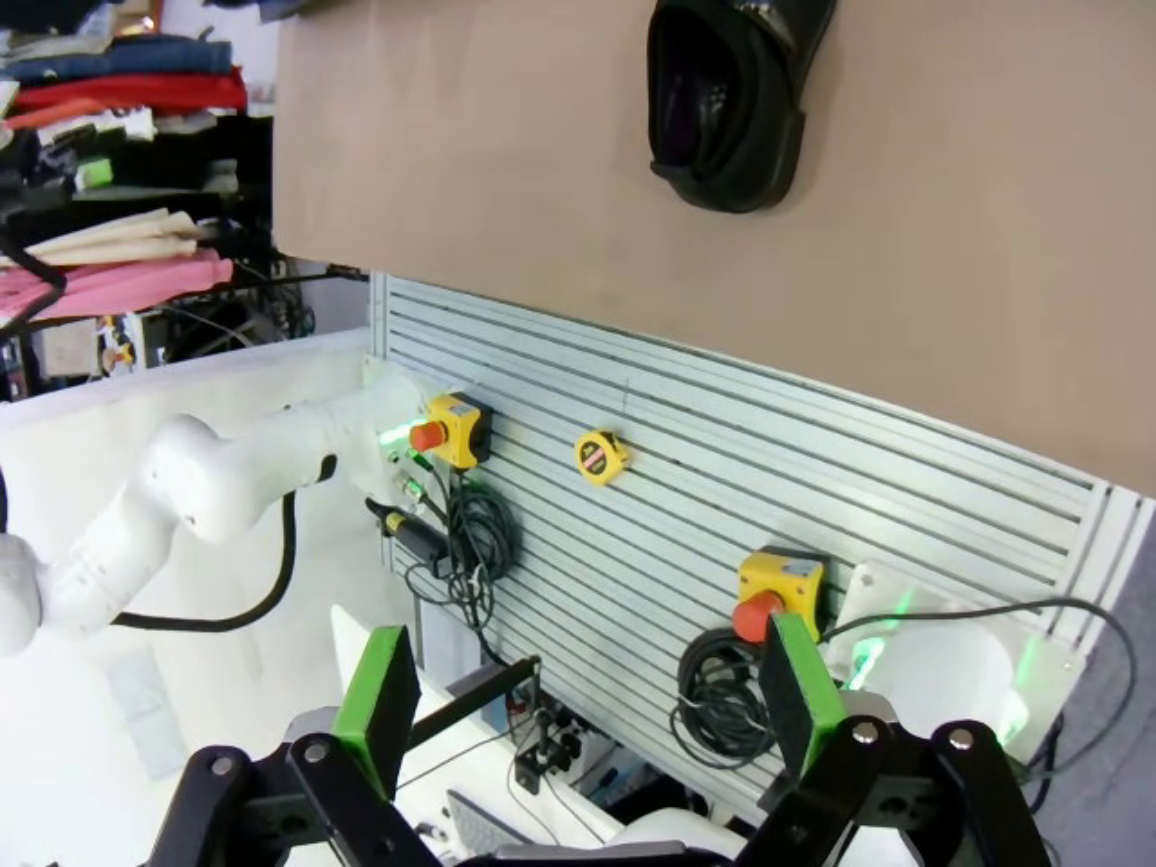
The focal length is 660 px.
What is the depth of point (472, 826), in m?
1.021
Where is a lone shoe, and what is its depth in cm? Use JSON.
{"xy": [732, 93], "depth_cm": 33.4}
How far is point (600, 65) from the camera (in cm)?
46.2
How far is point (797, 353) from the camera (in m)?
0.427
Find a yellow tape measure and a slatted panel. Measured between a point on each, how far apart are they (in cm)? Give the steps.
Yellow tape measure: at (600, 457), depth ≈ 73.7 cm
Slatted panel: at (723, 470), depth ≈ 65.5 cm
Difference in the image plane ≈ 12.3 cm
Depth difference = 73.7 − 65.5 = 8.2 cm
Straight-line distance = √(difference in the image plane² + depth difference²) = √(12.3² + 8.2²) = 14.8 cm
